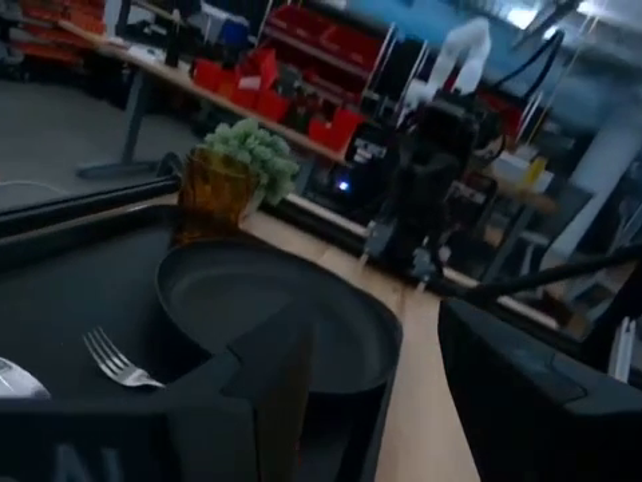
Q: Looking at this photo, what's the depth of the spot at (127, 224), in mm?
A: The depth of the spot at (127, 224) is 539 mm.
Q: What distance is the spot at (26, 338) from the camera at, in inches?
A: From the lens, the spot at (26, 338) is about 12.8 in away.
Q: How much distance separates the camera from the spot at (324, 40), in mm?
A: The spot at (324, 40) is at a depth of 4116 mm.
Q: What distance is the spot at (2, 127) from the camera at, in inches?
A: The range from the camera to the spot at (2, 127) is 122.2 in.
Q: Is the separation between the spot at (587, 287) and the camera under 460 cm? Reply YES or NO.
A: YES
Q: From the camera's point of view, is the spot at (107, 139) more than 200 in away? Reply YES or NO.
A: NO
